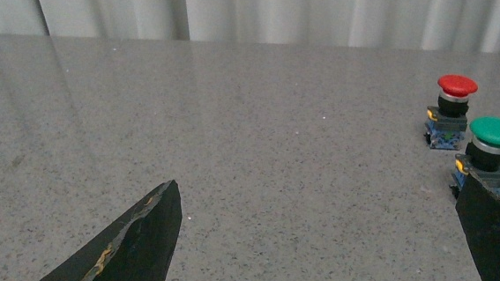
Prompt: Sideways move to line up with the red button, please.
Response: Right by 169 millimeters

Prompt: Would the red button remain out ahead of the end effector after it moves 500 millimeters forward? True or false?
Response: False

